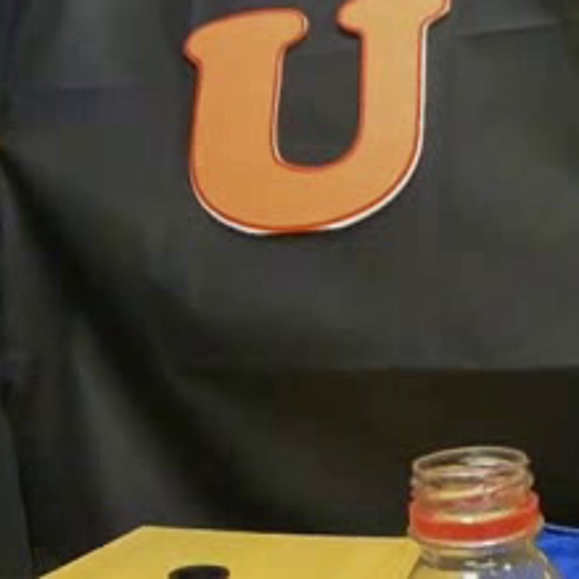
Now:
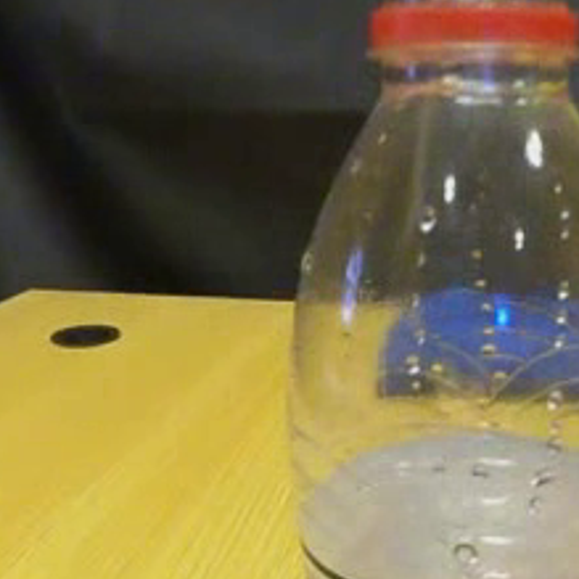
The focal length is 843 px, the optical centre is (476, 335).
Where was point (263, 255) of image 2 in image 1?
[358, 499]
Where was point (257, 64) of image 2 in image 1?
[337, 319]
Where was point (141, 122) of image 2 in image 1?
[235, 372]
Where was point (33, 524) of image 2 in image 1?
out of view
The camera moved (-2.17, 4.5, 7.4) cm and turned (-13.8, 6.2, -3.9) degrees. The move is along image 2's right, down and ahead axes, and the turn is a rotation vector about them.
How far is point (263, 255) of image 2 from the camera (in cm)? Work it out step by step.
In image 1: (358, 499)
Lens distortion: too large to triangulate
Estimated depth ≈ 70.5 cm
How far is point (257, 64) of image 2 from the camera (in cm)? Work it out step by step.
In image 1: (337, 319)
Lens distortion: too large to triangulate
Estimated depth ≈ 65.5 cm
